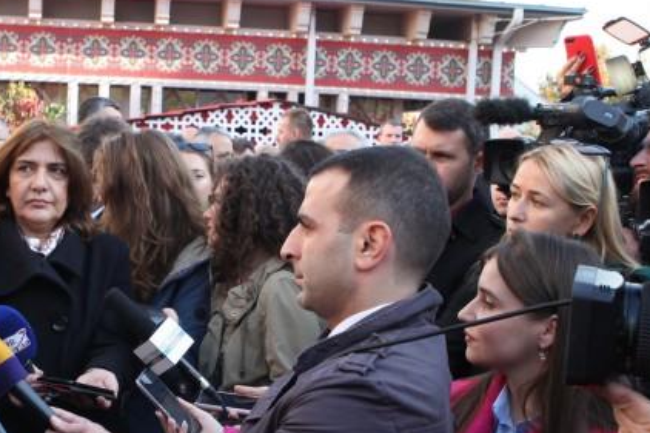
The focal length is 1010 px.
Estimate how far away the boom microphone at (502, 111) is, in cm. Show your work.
Edges: (475, 113), (537, 108)
Physical size across the view ~ 27.3 cm
Size in pixels = sqrt((537 - 475)**2 + (113 - 108)**2) = 62 px
Distance from the camera = focal length * physical size / size in pixels = 1010 * 27.3 / 62 = 444.7 cm
